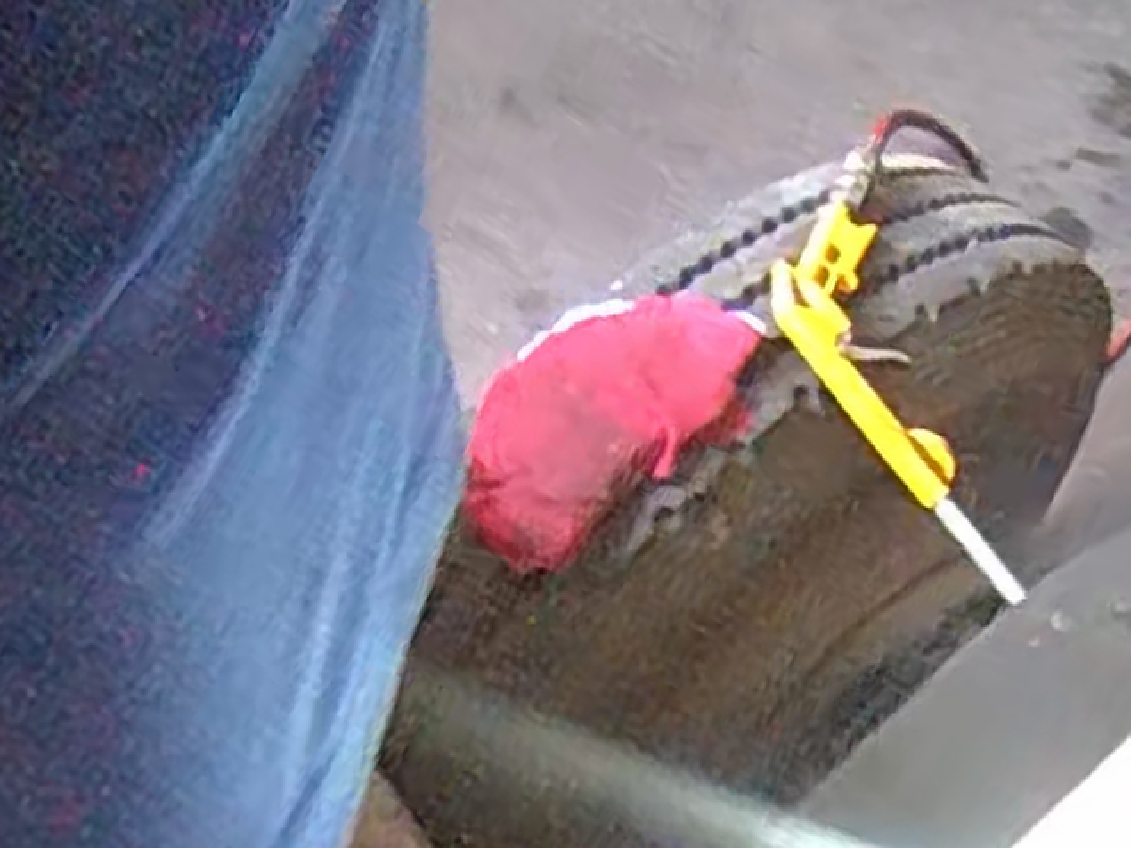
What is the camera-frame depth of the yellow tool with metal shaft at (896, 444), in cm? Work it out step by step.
Opposite edges: (843, 200), (1010, 605)
True span across the view: about 24.5 cm
Span in pixels = sqrt((1010 - 843)^2 + (605 - 200)^2) = 438 px
Focal length: about 1430 px
Depth = focal length * true span / span in pixels = 1430 * 24.5 / 438 = 80.0 cm
